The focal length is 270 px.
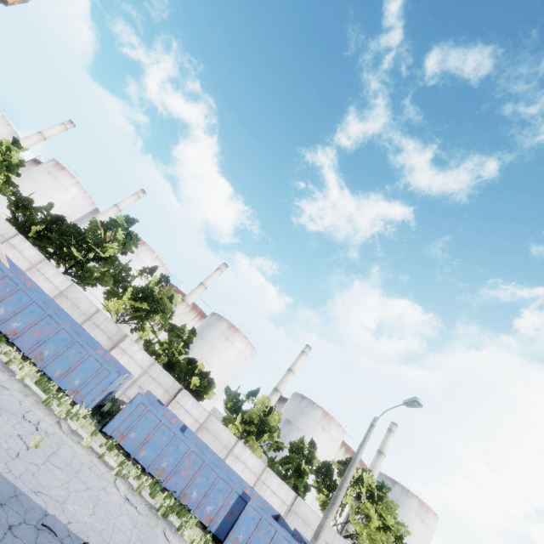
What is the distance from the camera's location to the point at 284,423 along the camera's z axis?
5316cm

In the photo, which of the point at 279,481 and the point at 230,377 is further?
the point at 230,377

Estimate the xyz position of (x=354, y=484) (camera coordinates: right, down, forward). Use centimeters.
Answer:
(760, 1964, 2519)

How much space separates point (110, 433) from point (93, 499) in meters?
5.09

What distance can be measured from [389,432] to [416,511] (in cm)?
1348

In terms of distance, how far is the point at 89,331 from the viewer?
20.1 meters

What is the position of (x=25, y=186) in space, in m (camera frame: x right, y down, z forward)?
(-45.90, -15.88, 50.56)

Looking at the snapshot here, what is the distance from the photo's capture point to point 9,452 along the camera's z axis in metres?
7.25

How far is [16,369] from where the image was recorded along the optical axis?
11352 millimetres

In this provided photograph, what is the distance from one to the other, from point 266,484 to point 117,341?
1539cm

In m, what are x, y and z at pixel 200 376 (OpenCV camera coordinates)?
(-6.59, 9.55, 24.95)

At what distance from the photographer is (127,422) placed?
13344 millimetres

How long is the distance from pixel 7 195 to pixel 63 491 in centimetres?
2995

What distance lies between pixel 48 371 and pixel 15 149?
23.3 metres

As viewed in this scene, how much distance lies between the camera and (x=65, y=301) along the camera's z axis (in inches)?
800

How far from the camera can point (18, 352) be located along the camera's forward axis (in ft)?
43.1

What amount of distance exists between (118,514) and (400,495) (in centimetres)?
6471

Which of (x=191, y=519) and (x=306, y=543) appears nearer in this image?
(x=191, y=519)

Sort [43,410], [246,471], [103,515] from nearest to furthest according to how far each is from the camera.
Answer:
[103,515]
[43,410]
[246,471]

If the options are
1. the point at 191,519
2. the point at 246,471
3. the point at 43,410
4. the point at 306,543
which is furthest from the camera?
the point at 246,471

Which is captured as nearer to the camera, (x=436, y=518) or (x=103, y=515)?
(x=103, y=515)

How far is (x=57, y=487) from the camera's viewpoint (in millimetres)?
7570

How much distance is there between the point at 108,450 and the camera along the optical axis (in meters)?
12.1
